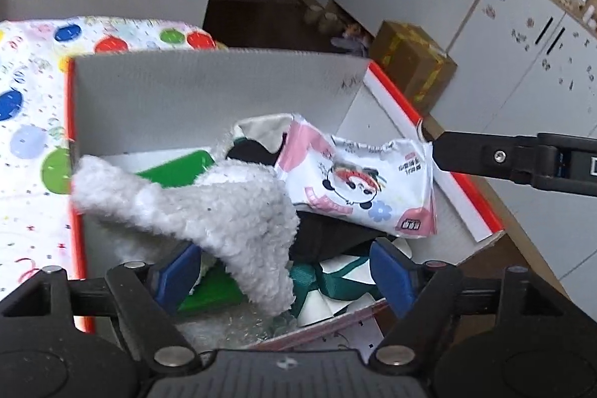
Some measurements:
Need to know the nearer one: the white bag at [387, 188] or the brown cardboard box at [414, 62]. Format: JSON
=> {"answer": "white bag"}
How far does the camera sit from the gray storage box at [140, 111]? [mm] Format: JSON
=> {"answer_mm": 282}
